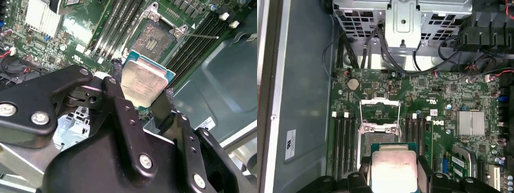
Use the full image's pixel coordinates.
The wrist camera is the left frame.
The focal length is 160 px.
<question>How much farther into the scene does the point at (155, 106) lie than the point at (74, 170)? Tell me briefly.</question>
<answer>Depth difference is 9.9 centimeters.</answer>
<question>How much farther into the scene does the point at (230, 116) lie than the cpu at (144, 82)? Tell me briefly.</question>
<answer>Depth difference is 3.6 centimeters.</answer>
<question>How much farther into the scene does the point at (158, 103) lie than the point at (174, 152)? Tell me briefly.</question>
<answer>Depth difference is 6.4 centimeters.</answer>
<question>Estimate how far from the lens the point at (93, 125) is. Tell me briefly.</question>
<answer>Estimated at 10.2 centimeters.</answer>
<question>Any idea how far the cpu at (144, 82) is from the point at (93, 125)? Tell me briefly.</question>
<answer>I'd say 6.3 centimeters.</answer>
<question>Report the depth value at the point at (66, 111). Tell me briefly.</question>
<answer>9.8 centimeters or so.</answer>
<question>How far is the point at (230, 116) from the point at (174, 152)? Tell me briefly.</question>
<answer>About 13.0 centimeters apart.</answer>
